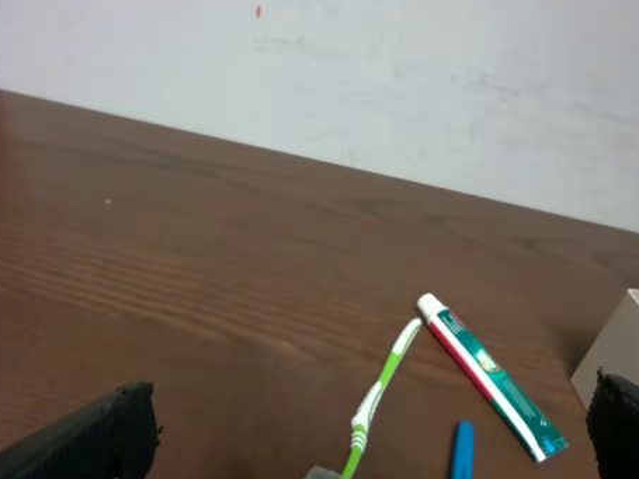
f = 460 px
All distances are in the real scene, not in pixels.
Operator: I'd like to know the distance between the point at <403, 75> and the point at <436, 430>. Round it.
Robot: ~17 inches
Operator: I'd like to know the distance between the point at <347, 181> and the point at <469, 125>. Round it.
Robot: ~7 inches
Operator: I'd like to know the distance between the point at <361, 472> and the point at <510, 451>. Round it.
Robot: ~4 inches
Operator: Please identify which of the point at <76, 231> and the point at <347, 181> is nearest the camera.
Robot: the point at <76, 231>
